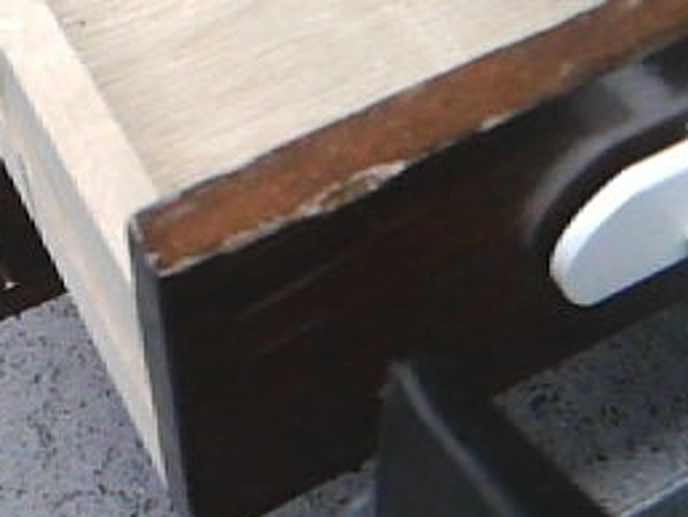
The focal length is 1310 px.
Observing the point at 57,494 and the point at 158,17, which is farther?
the point at 57,494

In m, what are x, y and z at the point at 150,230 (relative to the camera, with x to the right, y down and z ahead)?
(-0.021, -0.003, 0.143)

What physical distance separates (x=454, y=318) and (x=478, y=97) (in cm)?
4.0

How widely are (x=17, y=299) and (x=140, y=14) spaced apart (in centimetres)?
12.4

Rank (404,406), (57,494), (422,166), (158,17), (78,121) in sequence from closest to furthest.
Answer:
(404,406) → (422,166) → (78,121) → (158,17) → (57,494)

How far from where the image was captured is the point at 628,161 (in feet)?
0.576

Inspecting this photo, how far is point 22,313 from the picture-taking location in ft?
1.173

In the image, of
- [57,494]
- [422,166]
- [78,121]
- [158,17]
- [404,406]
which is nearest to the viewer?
[404,406]

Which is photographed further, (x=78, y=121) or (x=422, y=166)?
(x=78, y=121)

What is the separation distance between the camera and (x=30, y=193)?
0.221m

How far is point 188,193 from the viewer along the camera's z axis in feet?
0.476

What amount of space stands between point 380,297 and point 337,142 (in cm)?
2.6

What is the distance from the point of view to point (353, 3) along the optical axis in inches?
10.23

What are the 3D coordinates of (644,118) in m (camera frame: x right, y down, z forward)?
(0.037, -0.018, 0.169)

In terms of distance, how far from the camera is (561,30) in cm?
16.0

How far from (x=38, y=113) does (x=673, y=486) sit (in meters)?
0.207

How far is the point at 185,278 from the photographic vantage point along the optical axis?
0.144 m

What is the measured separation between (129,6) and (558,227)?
11.4cm

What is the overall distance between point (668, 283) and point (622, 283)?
1.7 cm

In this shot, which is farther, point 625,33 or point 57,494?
point 57,494

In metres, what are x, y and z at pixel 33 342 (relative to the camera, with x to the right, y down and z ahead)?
(-0.083, 0.023, 0.353)

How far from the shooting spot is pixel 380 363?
7.22 inches

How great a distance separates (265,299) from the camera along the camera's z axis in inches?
6.11
